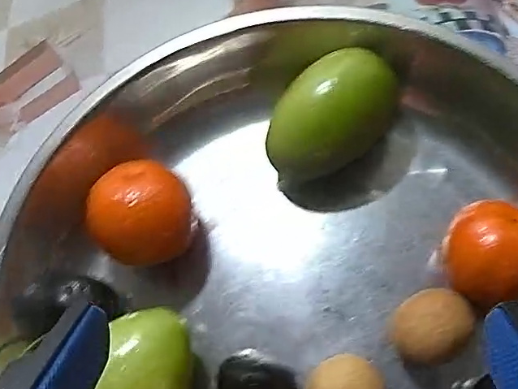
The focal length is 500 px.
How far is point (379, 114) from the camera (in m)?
0.179
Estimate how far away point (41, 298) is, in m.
0.169
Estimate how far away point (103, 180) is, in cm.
17.0
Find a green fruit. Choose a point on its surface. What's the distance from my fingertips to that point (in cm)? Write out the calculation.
Where the fingertips would meet: at (296, 307), depth ≈ 12.9 cm
Green fruit: at (337, 108), depth ≈ 17.3 cm
Ahead = object depth - fingertip depth = 17.3 - 12.9 = 4.4 cm
Right of the fingertips ≈ 1.5 cm
Down from the fingertips ≈ -5.8 cm
Distance = √(ahead² + right² + down²) = √(4.4² + 1.5² + (-5.8)²) = 7.4 cm
